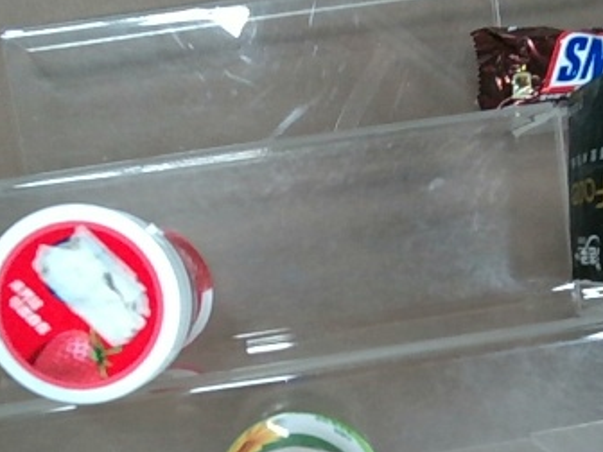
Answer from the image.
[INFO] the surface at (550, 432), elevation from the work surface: 14.8 centimeters.
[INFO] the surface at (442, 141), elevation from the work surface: 8.0 centimeters.
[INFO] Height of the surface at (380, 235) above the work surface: 7.9 centimeters.
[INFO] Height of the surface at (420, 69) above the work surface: 0.0 centimeters.
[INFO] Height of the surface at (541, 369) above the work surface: 14.7 centimeters.
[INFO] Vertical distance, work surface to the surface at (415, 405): 14.8 centimeters.
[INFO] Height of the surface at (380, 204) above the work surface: 7.9 centimeters.
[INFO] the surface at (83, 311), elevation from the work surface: 17.2 centimeters.
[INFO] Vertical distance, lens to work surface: 36.0 centimeters.
